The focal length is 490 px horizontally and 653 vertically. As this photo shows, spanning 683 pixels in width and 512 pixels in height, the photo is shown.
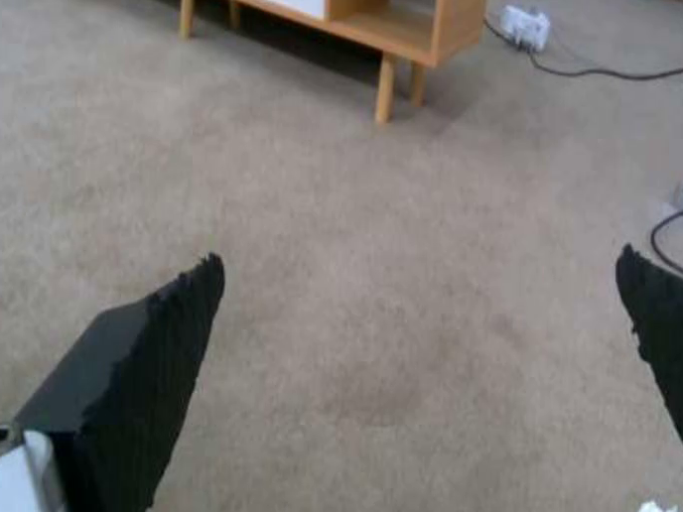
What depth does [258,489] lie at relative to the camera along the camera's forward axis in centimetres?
52.4

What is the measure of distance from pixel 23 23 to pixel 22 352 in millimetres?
1172

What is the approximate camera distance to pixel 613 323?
0.74m

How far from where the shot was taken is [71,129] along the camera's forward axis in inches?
42.11

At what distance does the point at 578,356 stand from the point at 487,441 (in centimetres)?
21.1

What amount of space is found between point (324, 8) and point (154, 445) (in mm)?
1182

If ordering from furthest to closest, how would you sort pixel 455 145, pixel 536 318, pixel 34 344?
pixel 455 145
pixel 536 318
pixel 34 344

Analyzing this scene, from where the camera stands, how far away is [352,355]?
0.67 m

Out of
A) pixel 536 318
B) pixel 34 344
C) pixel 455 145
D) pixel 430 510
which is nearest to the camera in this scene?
pixel 430 510

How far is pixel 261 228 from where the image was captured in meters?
0.86

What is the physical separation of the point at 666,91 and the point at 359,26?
117.0cm

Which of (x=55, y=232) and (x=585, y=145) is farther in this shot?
(x=585, y=145)

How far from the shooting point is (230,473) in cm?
53.6

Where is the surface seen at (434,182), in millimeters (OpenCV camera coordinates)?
(201, -119, 1027)

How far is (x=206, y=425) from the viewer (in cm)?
57.9

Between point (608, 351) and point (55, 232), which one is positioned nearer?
point (608, 351)

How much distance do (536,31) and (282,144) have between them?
1.13 m

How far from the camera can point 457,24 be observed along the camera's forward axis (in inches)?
43.19

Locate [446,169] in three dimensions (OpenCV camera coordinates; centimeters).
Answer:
(23.6, -14.6, 106.7)

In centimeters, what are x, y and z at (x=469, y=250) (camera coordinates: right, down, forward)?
(23.2, -0.8, 85.9)

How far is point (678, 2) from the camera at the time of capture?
281.5 cm

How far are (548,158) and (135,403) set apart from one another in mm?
1210
